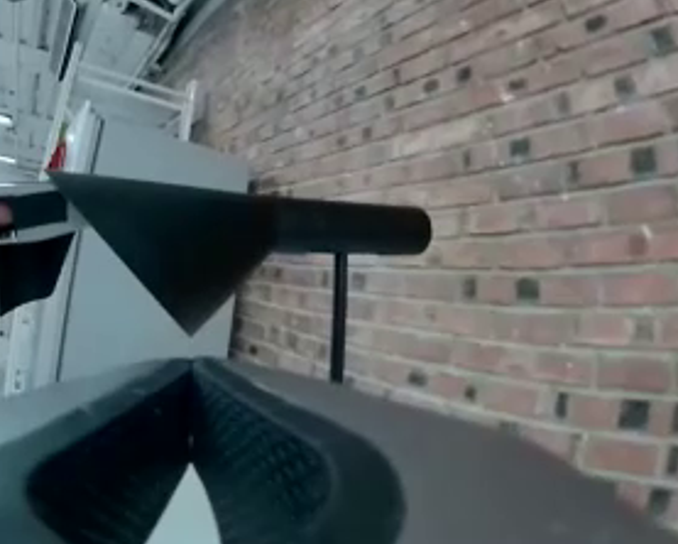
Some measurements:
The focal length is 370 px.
[INFO] depth at point (502,278): 679mm
[INFO] point (187,47) z-depth: 1816mm
[INFO] point (436,356) distance from viewpoint: 755mm
[INFO] depth to point (77,13): 1492mm
